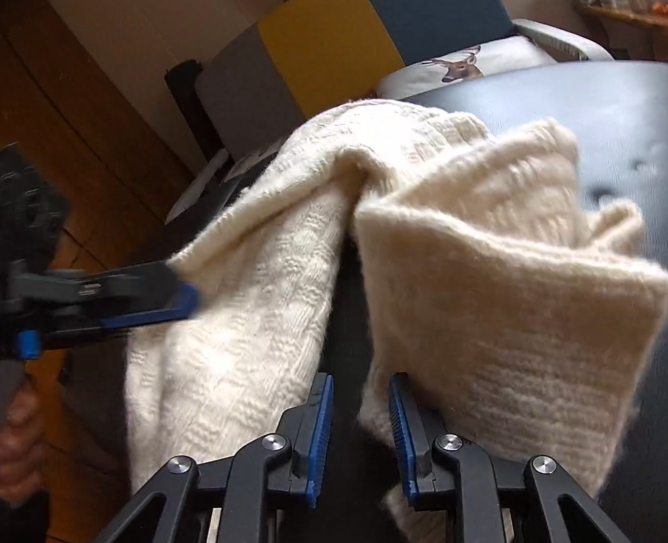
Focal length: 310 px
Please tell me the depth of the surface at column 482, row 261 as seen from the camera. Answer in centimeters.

9.1 cm.

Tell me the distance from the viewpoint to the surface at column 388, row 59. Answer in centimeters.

The depth is 82.6 cm.

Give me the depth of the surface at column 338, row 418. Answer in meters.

Around 0.163 m.

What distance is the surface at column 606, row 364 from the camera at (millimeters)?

72 mm or so.

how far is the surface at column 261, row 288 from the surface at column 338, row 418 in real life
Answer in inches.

3.8 in

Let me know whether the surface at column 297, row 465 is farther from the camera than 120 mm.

No

